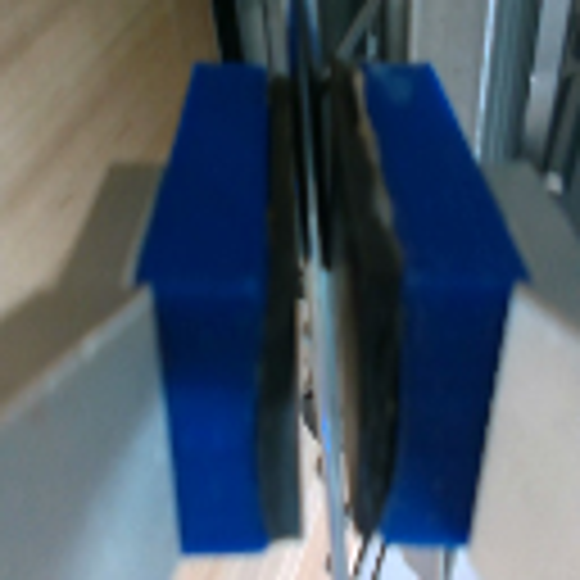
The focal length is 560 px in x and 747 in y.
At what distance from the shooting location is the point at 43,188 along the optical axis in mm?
166

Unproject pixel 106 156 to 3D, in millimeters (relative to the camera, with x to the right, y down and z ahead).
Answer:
(-61, -33, 185)

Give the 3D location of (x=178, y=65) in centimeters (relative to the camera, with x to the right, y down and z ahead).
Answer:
(-4.1, -6.2, 20.8)

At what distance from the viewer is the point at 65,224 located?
0.176 metres

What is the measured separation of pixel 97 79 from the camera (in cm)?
17.6

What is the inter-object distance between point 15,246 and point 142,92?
0.060m

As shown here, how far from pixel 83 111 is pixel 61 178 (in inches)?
0.68

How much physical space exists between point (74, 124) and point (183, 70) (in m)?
0.052

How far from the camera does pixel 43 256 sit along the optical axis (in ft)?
0.561

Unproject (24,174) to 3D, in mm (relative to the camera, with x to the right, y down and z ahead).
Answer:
(-75, -24, 160)

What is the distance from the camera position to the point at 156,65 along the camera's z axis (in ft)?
0.650

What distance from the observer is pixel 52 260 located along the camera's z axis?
0.570ft

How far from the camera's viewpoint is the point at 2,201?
0.155m

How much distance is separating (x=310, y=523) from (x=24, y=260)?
1.106ft

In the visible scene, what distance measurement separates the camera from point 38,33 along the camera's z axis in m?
0.155

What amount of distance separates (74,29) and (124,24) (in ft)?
0.066

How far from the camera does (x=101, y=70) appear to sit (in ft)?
0.582
